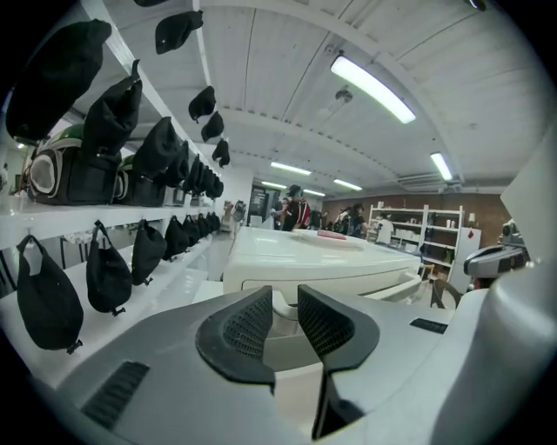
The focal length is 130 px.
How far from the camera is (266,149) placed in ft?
11.699

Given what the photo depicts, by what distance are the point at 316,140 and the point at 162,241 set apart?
3.110 metres

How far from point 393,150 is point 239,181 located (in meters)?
4.936

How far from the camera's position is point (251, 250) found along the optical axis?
0.545ft

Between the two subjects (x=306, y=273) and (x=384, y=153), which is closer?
(x=306, y=273)

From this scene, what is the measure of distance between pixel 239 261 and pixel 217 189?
146.1cm

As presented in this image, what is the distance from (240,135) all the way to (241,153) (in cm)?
117.7

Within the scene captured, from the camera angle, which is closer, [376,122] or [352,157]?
[376,122]

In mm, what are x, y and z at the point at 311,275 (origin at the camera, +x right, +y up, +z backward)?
(33, -63, -148)

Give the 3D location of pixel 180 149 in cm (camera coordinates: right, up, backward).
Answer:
(-42.9, 30.1, -42.8)

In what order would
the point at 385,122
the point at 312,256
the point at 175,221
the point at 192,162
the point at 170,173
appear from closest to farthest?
the point at 312,256 → the point at 170,173 → the point at 175,221 → the point at 192,162 → the point at 385,122

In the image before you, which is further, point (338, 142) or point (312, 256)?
point (338, 142)

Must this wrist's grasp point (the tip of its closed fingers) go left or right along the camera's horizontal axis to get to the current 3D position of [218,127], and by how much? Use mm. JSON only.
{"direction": "left", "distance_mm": 530}

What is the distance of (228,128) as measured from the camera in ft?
8.567

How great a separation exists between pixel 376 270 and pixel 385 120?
2.771 meters

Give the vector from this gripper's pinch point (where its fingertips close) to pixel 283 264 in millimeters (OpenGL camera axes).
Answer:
(-8, 7, -27)

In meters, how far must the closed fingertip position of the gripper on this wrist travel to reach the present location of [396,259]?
0.224

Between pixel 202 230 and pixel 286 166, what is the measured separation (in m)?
3.304

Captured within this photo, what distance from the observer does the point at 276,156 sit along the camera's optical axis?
3.982 m

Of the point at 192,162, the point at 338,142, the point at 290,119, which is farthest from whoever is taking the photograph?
the point at 338,142

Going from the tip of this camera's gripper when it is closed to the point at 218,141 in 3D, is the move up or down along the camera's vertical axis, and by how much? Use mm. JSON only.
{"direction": "up", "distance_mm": 989}

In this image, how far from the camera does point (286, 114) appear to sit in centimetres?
206.8

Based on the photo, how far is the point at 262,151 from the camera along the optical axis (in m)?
3.791

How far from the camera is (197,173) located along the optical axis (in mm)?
783

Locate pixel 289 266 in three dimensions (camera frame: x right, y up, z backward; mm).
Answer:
(7, -48, -137)

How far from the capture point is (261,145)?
11.122 ft

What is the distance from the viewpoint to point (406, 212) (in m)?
3.304
